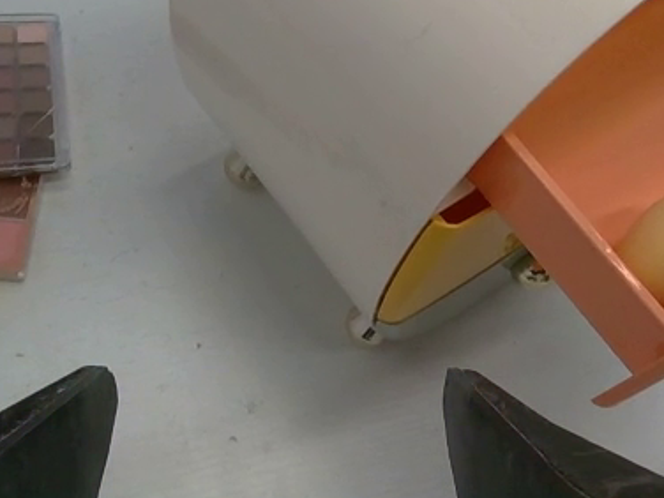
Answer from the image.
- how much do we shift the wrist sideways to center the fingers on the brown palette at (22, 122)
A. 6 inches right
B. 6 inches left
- B
